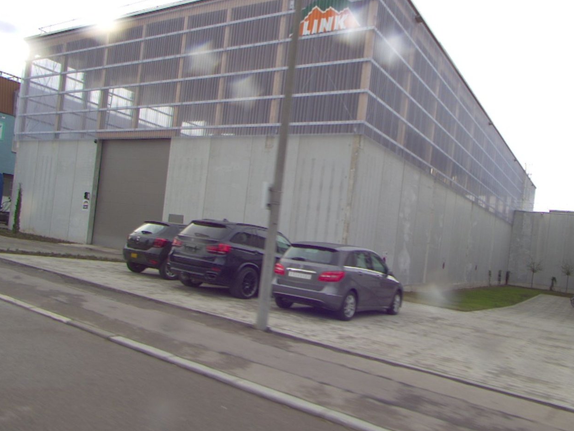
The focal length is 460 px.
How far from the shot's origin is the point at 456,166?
28572 mm

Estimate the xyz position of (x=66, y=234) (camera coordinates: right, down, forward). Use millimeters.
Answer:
(-13253, 1151, 29286)

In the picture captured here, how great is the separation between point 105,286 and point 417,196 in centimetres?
1765

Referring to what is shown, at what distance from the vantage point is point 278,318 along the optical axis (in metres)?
8.51

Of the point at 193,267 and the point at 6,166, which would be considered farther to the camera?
the point at 6,166

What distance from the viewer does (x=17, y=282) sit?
360 inches

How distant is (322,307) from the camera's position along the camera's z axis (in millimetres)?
9271

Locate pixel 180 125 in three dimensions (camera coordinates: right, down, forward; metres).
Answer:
(-5.41, -4.44, 24.57)

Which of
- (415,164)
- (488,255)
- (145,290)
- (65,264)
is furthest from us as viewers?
(488,255)

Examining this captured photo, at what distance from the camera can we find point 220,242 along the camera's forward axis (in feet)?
34.0

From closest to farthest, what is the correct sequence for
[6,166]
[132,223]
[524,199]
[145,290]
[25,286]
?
[25,286] < [145,290] < [132,223] < [6,166] < [524,199]

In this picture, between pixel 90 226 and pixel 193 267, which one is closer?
pixel 193 267

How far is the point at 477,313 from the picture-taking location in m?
15.1

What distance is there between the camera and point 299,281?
9.31 m

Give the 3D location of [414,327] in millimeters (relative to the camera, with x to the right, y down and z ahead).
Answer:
(2748, 2305, 9485)

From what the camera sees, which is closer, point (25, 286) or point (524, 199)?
point (25, 286)

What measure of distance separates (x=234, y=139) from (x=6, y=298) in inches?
596

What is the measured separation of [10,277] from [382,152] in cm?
1443

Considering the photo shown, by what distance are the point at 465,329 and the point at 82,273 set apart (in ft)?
30.0

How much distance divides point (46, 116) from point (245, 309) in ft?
90.7

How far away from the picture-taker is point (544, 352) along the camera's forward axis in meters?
8.17

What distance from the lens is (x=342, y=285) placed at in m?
8.98

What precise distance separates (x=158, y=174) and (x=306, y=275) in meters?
18.0
